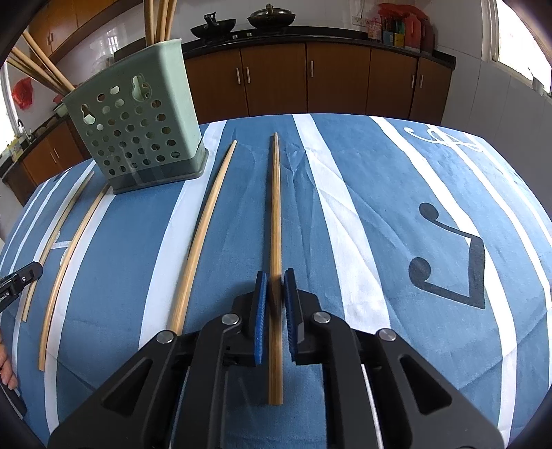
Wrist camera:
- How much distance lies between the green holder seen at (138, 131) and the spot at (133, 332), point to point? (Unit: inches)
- Roughly 6.8 inches.
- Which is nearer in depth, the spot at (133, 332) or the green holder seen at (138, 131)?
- The spot at (133, 332).
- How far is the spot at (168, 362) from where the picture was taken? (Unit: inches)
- Roughly 2.0 inches.
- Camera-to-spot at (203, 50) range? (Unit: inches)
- Roughly 34.1 inches.
